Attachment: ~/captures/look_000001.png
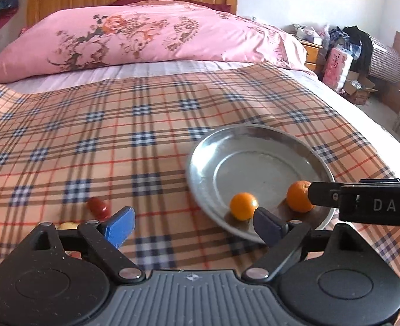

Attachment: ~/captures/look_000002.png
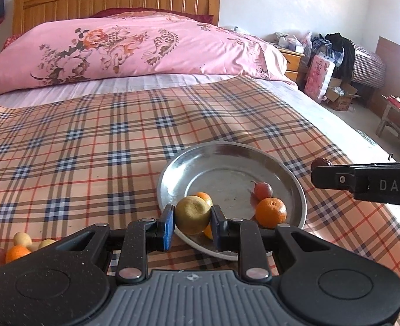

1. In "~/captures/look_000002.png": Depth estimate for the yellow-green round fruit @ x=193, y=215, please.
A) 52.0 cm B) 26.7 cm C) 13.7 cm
C) 13.7 cm
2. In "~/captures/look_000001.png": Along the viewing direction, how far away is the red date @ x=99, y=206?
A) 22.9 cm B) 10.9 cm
A) 22.9 cm
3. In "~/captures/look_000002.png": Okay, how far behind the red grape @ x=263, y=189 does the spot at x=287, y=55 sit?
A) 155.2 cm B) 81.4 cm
A) 155.2 cm
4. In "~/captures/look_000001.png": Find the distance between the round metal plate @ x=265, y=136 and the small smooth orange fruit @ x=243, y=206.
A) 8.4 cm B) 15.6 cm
B) 15.6 cm
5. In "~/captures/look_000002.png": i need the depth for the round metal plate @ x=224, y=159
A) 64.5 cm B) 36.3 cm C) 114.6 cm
B) 36.3 cm
